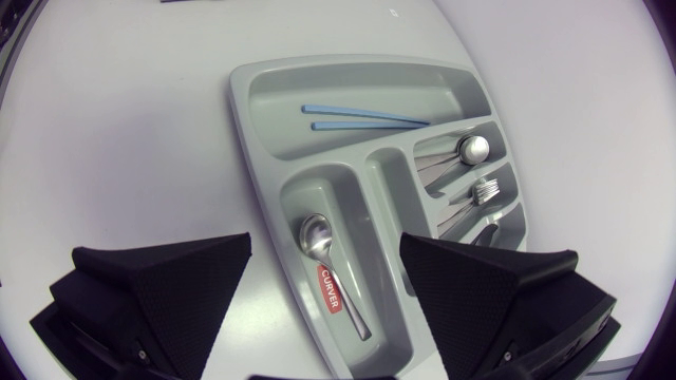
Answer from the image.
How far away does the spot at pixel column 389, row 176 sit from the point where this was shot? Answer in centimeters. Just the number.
20.7
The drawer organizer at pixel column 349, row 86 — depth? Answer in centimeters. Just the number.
23.2
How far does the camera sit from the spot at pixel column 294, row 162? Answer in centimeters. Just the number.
15.6
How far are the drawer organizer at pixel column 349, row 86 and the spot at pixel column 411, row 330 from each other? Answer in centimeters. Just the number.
23.7
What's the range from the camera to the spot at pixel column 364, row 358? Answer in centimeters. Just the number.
17.3
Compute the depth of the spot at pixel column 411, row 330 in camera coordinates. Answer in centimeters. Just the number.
16.1
